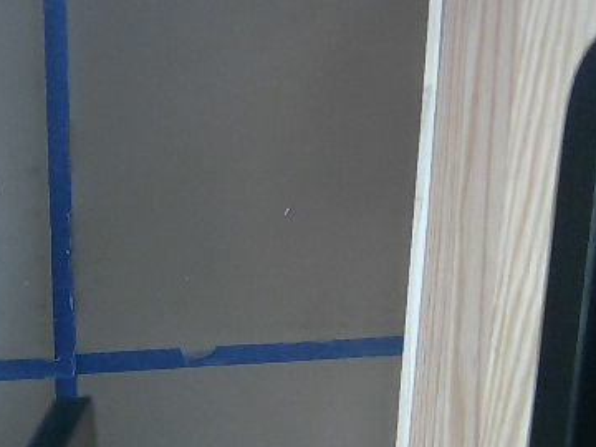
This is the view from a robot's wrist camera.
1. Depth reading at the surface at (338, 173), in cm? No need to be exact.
38 centimeters.
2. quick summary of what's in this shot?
A grey-brown surface with crossing blue tape lines, a pale wooden board with a white edge on the right, and dark objects partly in view at the right edge and bottom-left corner.
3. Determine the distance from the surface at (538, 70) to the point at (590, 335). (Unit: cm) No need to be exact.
17 centimeters.
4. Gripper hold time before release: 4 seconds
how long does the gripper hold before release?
It holds for 4 seconds before release.
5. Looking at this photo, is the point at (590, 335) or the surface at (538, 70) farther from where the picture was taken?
The surface at (538, 70).
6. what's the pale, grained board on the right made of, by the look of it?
Wood
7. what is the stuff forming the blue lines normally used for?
Masking or marking off areas
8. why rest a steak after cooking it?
So it keeps more of its juices
